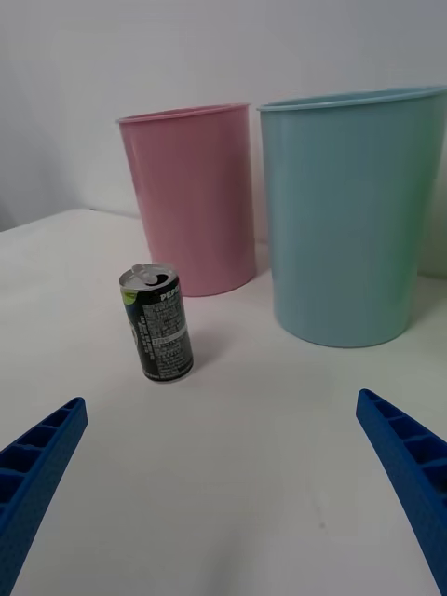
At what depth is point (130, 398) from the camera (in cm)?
33.9

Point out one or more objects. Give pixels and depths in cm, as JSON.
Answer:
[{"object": "light blue bin", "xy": [354, 214], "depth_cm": 29.5}, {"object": "small dark aluminum can", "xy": [156, 321], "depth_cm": 31.7}, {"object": "pink bin", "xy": [192, 196], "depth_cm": 42.5}]

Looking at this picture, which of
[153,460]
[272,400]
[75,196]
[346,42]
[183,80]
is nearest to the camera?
[153,460]

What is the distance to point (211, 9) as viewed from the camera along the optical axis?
508 mm

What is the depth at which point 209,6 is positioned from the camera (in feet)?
1.665

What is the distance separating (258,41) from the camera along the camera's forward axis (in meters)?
0.487

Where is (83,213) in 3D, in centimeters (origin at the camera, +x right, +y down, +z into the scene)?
(-35.5, -22.7, 95.0)

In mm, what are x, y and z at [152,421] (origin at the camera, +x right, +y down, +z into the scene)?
(-58, 103, 312)

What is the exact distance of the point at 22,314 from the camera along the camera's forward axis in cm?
50.6

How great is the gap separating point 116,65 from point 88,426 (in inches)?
25.68

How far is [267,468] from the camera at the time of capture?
26.0 centimetres

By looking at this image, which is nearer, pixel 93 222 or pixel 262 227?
pixel 262 227

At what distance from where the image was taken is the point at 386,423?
0.121 metres

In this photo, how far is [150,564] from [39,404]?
192 millimetres

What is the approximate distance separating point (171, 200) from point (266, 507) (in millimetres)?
330

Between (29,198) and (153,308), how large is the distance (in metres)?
1.082

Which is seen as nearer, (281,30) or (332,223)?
(332,223)

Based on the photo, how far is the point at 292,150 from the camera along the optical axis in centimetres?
29.3
